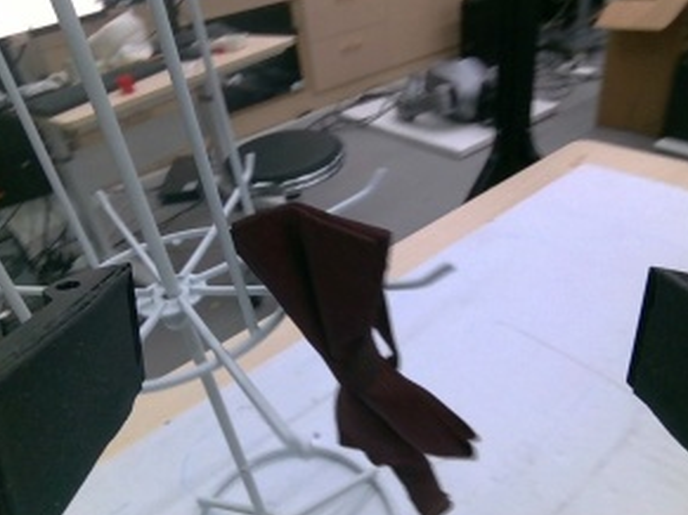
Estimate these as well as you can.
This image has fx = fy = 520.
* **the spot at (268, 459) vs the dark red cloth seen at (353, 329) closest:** dark red cloth seen at (353, 329)
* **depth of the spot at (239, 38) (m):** 1.6
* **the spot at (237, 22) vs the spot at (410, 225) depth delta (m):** 0.6
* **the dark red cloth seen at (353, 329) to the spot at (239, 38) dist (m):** 1.6
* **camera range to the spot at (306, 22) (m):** 2.7
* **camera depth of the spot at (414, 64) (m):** 3.2
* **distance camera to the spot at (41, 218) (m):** 2.2
